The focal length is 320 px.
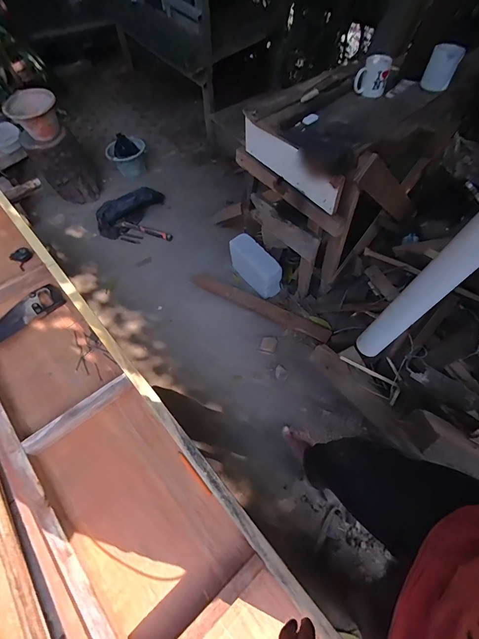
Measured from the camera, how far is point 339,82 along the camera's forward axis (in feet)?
3.841

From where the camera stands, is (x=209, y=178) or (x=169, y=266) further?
(x=209, y=178)

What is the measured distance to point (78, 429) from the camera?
95.6cm

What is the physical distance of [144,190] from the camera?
1.816 metres

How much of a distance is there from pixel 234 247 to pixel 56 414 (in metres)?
0.957

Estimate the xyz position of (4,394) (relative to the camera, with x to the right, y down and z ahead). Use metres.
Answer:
(-0.745, 0.237, 1.027)

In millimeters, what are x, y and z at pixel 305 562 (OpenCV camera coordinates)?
(214, 789, 1053)

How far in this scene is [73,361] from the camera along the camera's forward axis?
1.093 meters

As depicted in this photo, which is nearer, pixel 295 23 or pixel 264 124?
pixel 264 124

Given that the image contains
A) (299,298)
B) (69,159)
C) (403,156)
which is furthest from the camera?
(69,159)

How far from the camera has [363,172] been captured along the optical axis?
912 millimetres

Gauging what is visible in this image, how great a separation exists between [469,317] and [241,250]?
899mm

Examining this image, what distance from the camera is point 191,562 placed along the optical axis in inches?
31.88

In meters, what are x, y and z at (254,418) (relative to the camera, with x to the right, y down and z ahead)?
(0.060, 0.407, 1.340)

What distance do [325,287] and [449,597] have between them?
47.71 inches

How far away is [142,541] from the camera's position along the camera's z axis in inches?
33.11

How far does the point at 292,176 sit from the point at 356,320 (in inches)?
22.41

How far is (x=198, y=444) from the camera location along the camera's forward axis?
127.5 centimetres

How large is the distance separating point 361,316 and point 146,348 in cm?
94.7

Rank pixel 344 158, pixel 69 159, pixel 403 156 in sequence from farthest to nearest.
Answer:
1. pixel 69 159
2. pixel 403 156
3. pixel 344 158

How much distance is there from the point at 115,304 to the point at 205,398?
0.673m

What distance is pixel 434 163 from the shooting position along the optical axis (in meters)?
1.171

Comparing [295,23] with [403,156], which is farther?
[295,23]
